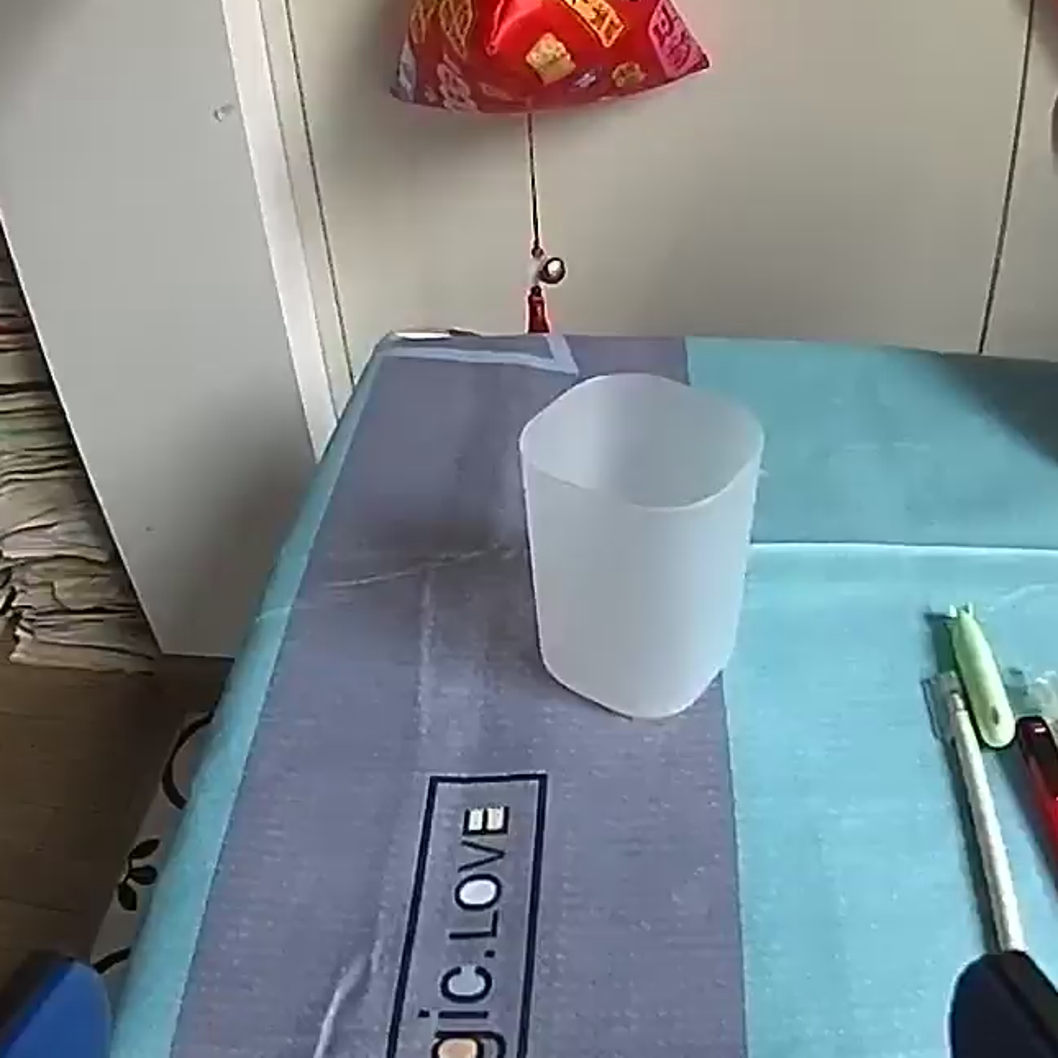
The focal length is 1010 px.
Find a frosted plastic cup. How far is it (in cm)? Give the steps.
Location: (632, 612)
Edge pixels: (606, 707), (650, 375)
Apparent size = sqrt((650 - 606)**2 + (707 - 375)**2) = 335 px
True size ~ 11.6 cm
Depth = focal length * true size / apparent size = 1010 * 11.6 / 335 = 35.0 cm
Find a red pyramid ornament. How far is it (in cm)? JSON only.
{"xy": [540, 5], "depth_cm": 46.0}
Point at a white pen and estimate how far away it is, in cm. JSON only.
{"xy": [950, 715], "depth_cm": 34.4}
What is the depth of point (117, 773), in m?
1.02
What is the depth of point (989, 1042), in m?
0.09
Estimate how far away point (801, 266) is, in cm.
70.4
